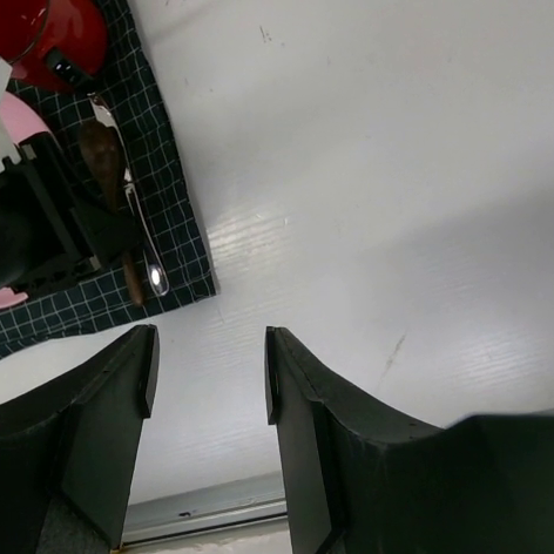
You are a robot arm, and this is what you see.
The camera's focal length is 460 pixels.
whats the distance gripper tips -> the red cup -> 0.271 meters
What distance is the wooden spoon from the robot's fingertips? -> 0.286 meters
